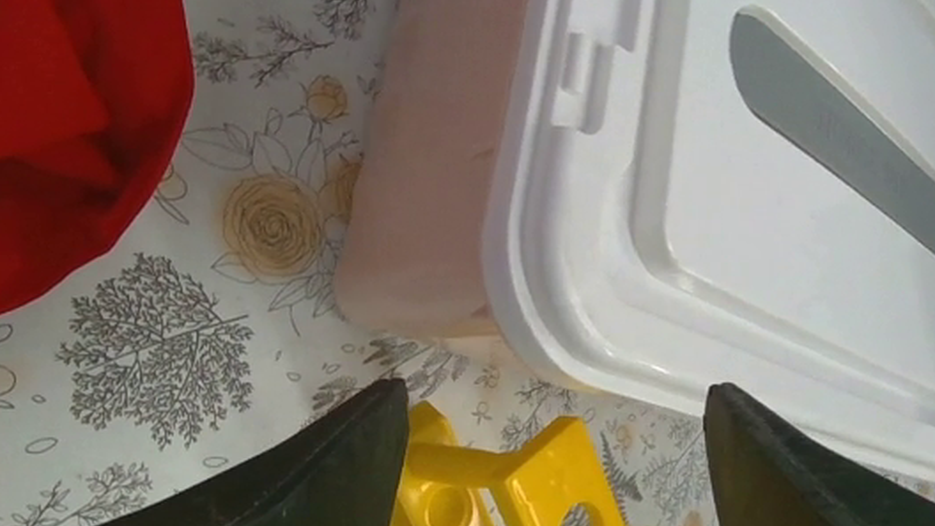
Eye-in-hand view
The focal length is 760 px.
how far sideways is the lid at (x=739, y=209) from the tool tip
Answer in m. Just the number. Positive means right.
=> +0.049
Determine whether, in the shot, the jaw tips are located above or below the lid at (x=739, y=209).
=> below
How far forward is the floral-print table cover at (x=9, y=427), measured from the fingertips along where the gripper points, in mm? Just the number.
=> 31
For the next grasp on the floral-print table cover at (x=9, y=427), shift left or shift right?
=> left
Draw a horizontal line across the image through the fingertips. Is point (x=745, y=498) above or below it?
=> below
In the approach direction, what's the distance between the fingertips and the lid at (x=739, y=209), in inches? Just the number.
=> 2.8
